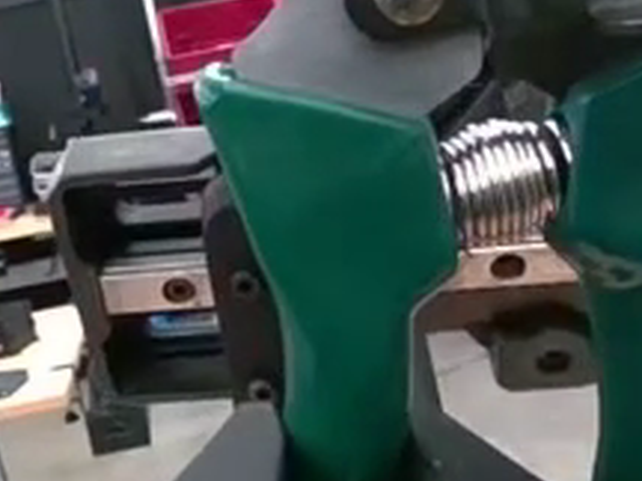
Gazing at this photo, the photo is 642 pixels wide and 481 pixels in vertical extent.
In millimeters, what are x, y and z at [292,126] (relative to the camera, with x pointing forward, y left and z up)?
(84, 3, 10)

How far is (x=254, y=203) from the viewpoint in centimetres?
8.8

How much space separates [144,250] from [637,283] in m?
0.108

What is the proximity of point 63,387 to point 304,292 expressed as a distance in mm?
1783

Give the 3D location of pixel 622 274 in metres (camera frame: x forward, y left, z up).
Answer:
(0.091, -0.028, -0.003)

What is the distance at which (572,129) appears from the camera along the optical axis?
87 millimetres

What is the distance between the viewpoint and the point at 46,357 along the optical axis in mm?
1979

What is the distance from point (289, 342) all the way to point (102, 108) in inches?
179.87

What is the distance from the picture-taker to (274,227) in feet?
0.289

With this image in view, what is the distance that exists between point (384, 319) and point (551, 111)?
24 mm

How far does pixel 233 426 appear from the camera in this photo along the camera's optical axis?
0.318 ft

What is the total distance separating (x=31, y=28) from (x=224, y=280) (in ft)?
15.343

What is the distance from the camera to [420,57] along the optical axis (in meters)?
0.084

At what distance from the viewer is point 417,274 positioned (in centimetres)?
8.8

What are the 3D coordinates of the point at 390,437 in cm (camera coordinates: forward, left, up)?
(9.3, -0.7, -1.9)

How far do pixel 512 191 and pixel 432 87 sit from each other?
13mm

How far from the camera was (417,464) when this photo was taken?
8.9 cm

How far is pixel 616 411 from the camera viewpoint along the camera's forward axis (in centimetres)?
9.7
